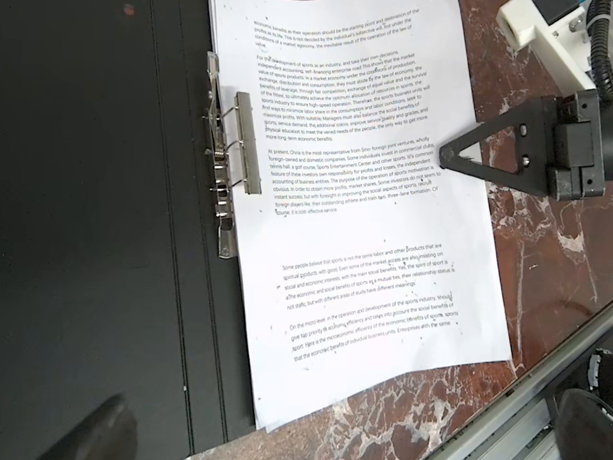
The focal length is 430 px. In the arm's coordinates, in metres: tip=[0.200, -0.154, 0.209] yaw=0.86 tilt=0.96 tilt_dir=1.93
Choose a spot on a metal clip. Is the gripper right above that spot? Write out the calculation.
Metal clip: pixel (229, 151)
Where the gripper would land: (146, 371)
Error right in the image ≈ 0.034 m
Error up in the image ≈ 0.131 m
Image right, in the arm's axes = (cos(yaw), sin(yaw)) = (cos(0.86), sin(0.86)) = (0.652, 0.758)
Image up, in the arm's axes = (-sin(yaw), cos(yaw)) = (-0.758, 0.652)
Move = error right × image right + error up × image up = 0.034 × (0.652, 0.758) + 0.131 × (-0.758, 0.652) = (-0.077, 0.111) m
Target = tip + move = (0.200, -0.154) + (-0.077, 0.111) = (0.123, -0.043) m
Length of the move = √((-0.077)² + 0.111²) = 0.135 m
Lined up (within 0.02 m)? 0.135 ≥ 0.02, so no
